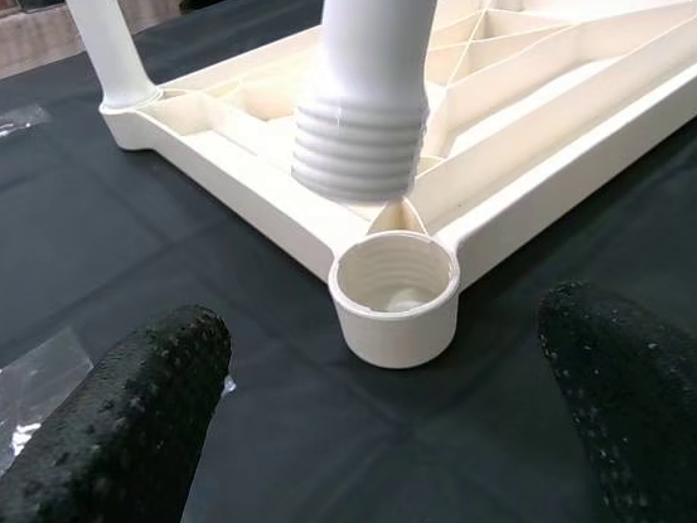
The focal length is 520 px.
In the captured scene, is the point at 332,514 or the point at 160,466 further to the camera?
the point at 332,514

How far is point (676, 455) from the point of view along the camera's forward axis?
0.209 feet

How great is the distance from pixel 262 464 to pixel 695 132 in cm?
31.3

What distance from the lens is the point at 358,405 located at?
7.91 inches

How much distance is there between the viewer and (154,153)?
410mm

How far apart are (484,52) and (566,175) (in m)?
0.177

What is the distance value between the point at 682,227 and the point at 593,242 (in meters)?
0.045

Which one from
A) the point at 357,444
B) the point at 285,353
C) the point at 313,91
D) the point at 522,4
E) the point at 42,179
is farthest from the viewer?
the point at 522,4

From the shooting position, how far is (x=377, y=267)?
21.6 centimetres

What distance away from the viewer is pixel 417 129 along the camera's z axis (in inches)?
5.98

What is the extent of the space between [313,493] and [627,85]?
293mm

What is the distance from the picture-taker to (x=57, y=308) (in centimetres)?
27.9

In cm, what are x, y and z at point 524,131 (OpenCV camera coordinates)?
(9.2, -6.8, 26.8)

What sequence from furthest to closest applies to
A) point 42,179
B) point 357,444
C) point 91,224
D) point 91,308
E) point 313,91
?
point 42,179 → point 91,224 → point 91,308 → point 357,444 → point 313,91

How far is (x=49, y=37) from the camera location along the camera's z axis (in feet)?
2.749

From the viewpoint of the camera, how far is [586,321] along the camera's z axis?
0.277 feet

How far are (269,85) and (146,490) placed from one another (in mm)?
377

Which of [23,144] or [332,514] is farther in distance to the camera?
[23,144]

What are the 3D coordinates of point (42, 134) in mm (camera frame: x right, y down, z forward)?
(-286, -119, 483)

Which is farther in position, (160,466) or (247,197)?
(247,197)

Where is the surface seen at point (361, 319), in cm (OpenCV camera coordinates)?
(0.5, 2.2, 19.6)

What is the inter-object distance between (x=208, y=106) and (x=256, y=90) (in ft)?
0.128

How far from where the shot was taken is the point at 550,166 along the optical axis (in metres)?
0.241
